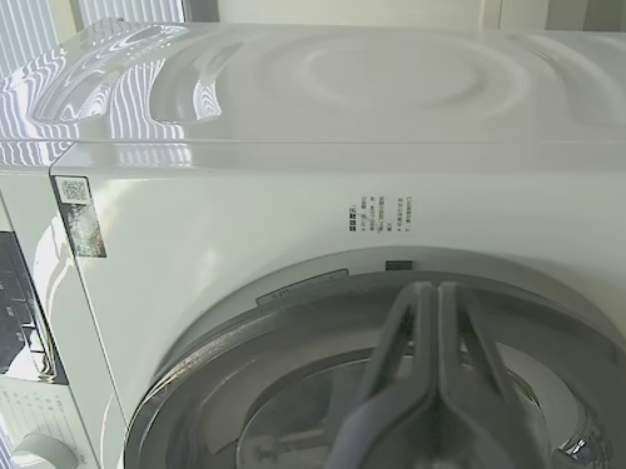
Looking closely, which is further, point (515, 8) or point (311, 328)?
point (515, 8)

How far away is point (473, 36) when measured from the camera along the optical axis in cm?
65.4

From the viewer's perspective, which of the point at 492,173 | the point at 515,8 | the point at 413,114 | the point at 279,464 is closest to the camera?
the point at 492,173

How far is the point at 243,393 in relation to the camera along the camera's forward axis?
1.637 ft

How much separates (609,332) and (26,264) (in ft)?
1.397

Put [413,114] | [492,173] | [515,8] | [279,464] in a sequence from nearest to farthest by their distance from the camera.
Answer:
[492,173]
[413,114]
[279,464]
[515,8]

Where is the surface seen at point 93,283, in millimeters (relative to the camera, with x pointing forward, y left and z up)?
(482, 159, -35)

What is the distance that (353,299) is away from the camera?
1.364ft

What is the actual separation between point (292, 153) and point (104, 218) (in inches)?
5.31

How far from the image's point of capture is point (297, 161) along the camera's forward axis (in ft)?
1.403

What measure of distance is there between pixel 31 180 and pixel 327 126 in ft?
0.670

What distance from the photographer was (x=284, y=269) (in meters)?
0.459

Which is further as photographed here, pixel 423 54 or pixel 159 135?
pixel 423 54

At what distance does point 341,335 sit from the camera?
0.437 meters

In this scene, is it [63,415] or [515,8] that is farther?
[515,8]

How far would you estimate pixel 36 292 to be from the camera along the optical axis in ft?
1.629

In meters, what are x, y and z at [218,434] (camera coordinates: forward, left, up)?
(0.531, 0.076, -0.164)

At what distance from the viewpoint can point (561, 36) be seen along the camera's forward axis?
66.0 centimetres

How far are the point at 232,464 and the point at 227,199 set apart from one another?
0.268 meters

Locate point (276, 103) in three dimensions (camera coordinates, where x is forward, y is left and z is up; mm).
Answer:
(514, 31, 109)

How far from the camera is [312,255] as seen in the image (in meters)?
0.450

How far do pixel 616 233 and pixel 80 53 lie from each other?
53.0cm

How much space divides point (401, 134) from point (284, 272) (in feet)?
0.438
